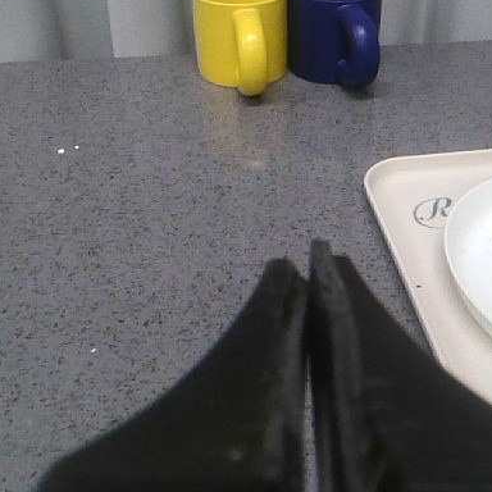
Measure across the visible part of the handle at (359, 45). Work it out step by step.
Actual size ≈ 7.1 cm
Opposite edges: (358, 89), (360, 7)
Apparent size = √((360 - 358)² + (89 - 7)²) = 82 px
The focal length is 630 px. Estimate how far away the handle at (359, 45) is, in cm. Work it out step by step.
Distance = focal length × actual size / apparent size = 630 × 7.1 / 82 = 54.5 cm
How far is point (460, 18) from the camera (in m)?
0.68
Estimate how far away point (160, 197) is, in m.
0.43
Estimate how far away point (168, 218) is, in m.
0.41
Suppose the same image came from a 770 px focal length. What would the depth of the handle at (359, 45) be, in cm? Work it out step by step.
Distance = focal length × actual size / apparent size = 770 × 7.1 / 82 = 66.7 cm
